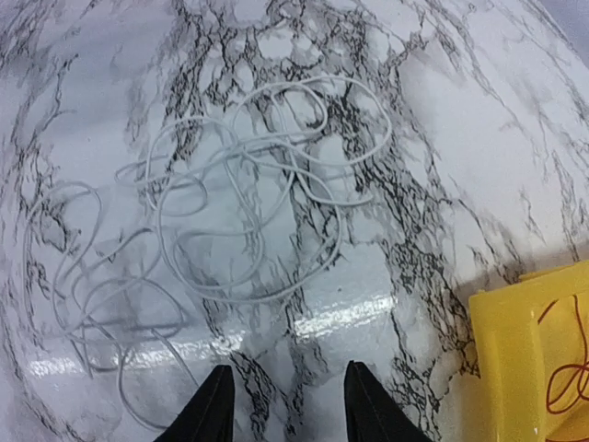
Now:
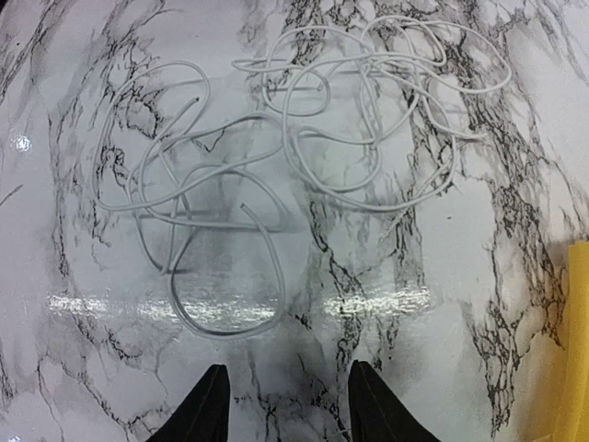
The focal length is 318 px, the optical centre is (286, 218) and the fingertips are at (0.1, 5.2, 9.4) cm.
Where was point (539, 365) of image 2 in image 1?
[463, 401]
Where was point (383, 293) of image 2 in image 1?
[282, 370]
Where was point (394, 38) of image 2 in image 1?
[272, 107]
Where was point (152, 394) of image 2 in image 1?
out of view
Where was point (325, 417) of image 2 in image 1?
out of view
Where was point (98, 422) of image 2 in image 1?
out of view
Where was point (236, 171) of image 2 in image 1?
[134, 280]
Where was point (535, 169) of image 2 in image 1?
[435, 215]
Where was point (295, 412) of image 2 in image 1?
out of view
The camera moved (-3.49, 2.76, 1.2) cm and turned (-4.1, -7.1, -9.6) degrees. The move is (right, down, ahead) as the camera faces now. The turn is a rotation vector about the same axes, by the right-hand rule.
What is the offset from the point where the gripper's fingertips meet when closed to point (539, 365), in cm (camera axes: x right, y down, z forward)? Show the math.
Match in image 1: (463, 401)
Lens distortion: too large to triangulate
Depth ≈ 11.0 cm
Right of the camera ≈ 12.5 cm
Down from the camera ≈ 7.2 cm
From the fingertips = (right, down, depth) − fingertips = (12.5, 7.2, 11.0) − (0.1, 5.2, 9.4) = (12.4, 2.0, 1.6) cm
Between the fingers? no
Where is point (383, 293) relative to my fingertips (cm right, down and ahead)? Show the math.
Match in image 1: (282, 370)
Lens distortion: too large to triangulate
Depth ≈ 12.2 cm
Right of the camera ≈ 3.9 cm
Down from the camera ≈ 3.0 cm
From the fingertips = (right, down, depth) − fingertips = (3.9, 3.0, 12.2) − (0.1, 5.2, 9.4) = (3.8, -2.2, 2.8) cm
Between the fingers? no
